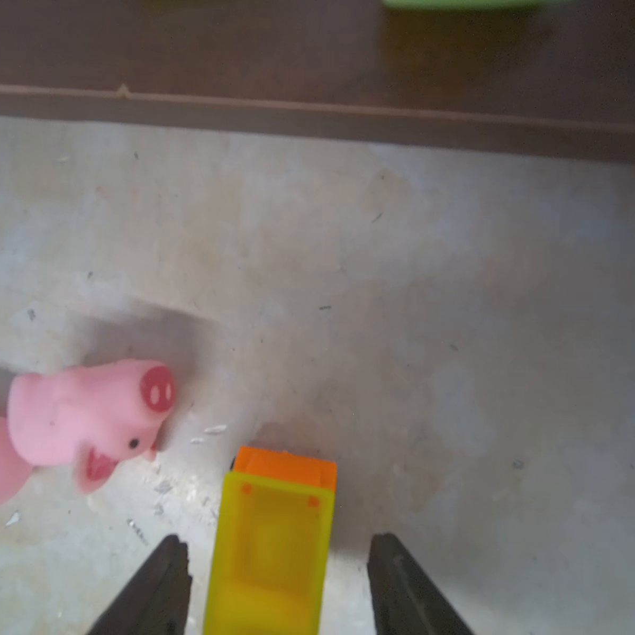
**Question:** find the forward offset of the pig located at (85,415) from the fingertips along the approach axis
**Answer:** Along the tool axis, the pig located at (85,415) sits beyond the tool tip by 0.009 m.

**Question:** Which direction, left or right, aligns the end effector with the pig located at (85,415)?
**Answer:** The pig located at (85,415) lies to the gripper's left.

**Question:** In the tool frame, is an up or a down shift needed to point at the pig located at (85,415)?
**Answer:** In the tool frame, pointing straight at the pig located at (85,415) requires the gripper to move up.

